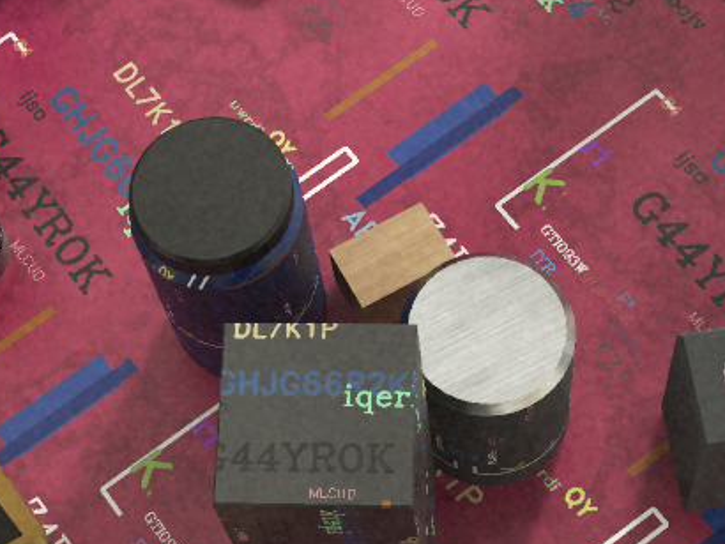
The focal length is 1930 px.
Compared with the box at (329,472), is point (266,59) closer to the camera?
Answer:
No
what depth is the jar at (223,234) at
Answer:
Approximately 0.799 meters.
Estimate the true distance between the block at (388,264) and the box at (329,472).
Answer:
I get 0.222 meters.
What's the z-distance of the block at (388,264) from the camera?
Answer:
0.904 meters, roughly.
What's the camera's distance to point (131,46)?
Answer:
1.002 meters from the camera.
Estimate depth: point (114,189).
Answer:
About 0.971 meters.
what's the real distance the jar at (223,234) to point (319,311)
Answer:
Somewhere around 0.119 meters.
Tell me the distance between the camera and point (230,158).
Answer:
I'd estimate 0.813 meters.
